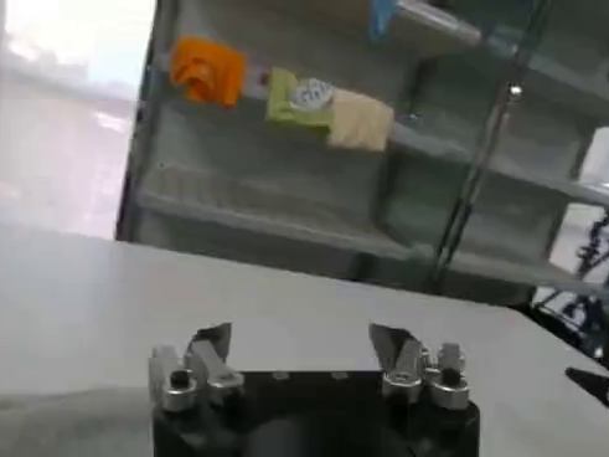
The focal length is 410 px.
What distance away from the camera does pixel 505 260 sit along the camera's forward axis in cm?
174.5

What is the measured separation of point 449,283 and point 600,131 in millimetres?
1101

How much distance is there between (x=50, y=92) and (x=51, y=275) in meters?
1.334

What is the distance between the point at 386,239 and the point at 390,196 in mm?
262

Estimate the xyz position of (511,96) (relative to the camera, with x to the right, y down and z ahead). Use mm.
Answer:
(594, -380, 1217)

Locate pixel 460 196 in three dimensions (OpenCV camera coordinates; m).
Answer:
(0.472, -0.095, 1.275)

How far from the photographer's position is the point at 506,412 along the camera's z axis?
46.9 cm

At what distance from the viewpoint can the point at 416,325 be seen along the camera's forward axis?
24.89 inches

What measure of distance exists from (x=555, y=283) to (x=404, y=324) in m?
1.338

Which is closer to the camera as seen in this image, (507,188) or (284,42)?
(284,42)

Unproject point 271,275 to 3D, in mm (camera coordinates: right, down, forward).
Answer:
(-54, 74, 645)

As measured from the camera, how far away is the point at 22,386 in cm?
28.8

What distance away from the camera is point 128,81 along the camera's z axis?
150.7cm

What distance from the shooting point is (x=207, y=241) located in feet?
5.030

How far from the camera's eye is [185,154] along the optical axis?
1.449 meters

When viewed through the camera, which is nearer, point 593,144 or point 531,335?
point 531,335

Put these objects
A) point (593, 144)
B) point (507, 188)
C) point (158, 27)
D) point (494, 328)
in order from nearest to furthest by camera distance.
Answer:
point (494, 328), point (158, 27), point (507, 188), point (593, 144)

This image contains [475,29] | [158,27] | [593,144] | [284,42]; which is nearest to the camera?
[158,27]

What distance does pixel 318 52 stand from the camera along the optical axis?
1510 millimetres

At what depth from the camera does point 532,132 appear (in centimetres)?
187.9

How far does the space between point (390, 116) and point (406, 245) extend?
0.447 m

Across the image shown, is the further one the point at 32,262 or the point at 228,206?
the point at 228,206

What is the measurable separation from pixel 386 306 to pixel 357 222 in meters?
0.889
